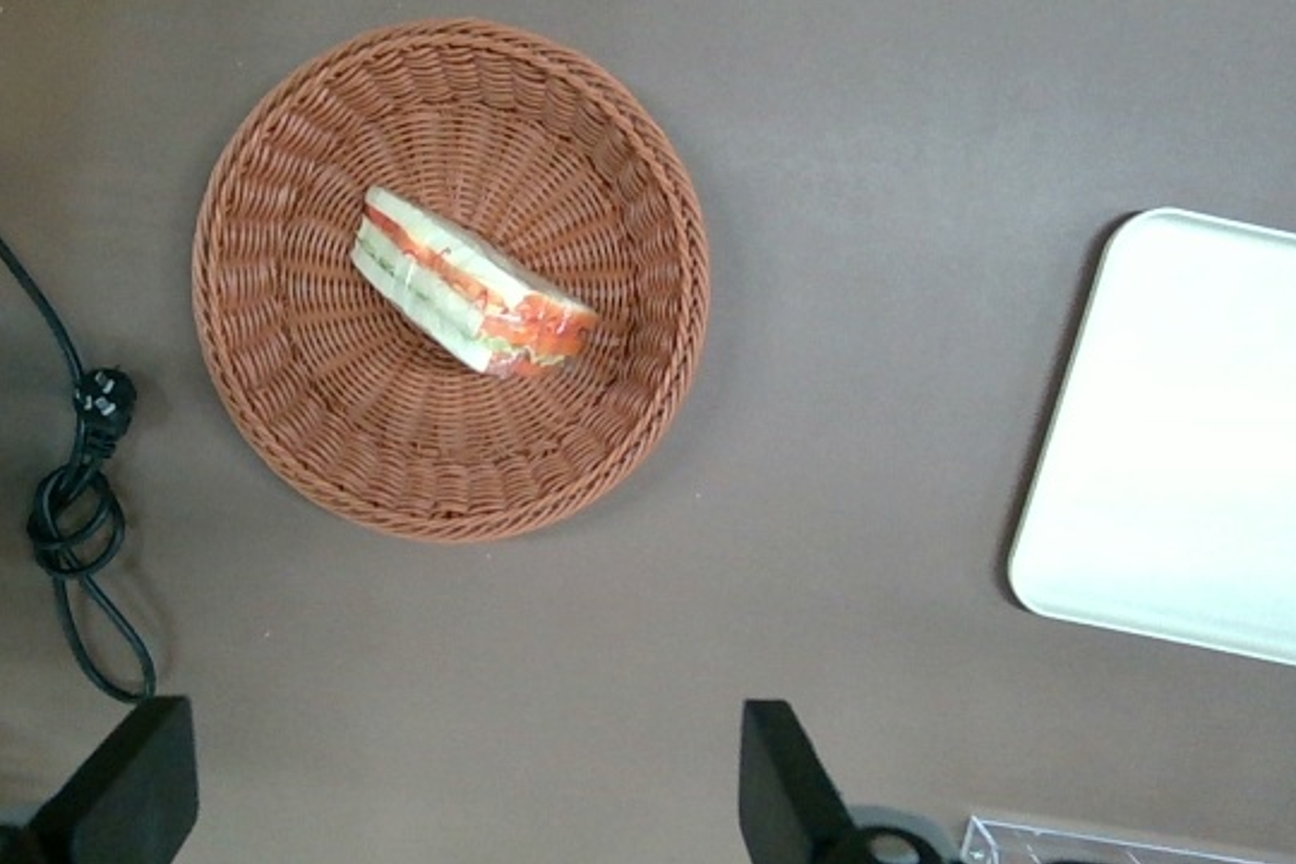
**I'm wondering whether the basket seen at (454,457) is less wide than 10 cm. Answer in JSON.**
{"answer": false}

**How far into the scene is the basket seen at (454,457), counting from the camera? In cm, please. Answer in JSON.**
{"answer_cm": 58.4}

